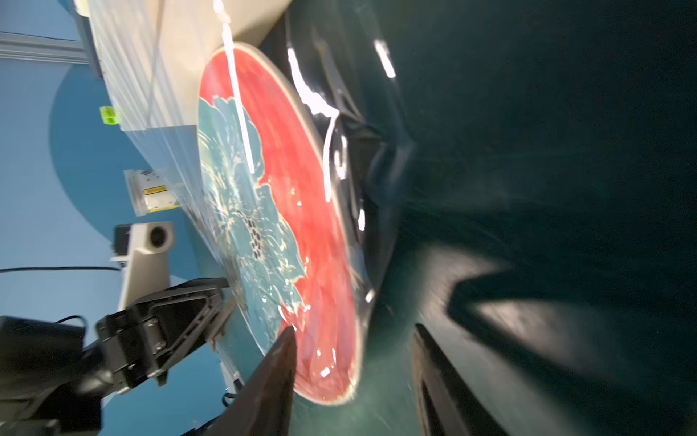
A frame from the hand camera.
Point (538, 134) has a depth from the camera of 6.5 centimeters.
From the lens, point (429, 130) is about 8.6 centimeters away.
From the viewpoint of this photo, point (131, 326) is 22.1 centimeters away.
From the viewpoint, point (130, 407) is farther than point (439, 220) by approximately 54.2 centimeters.
Measured point to point, point (130, 407) and point (137, 317) are 67.5 centimeters apart.
Of point (137, 317) and point (450, 346), the more remote from the camera is point (137, 317).
Taking depth into account, point (538, 134) and point (131, 326) are 31.4 centimeters apart.
The segment joining point (450, 346) and point (439, 220) has a length of 4.9 centimeters.
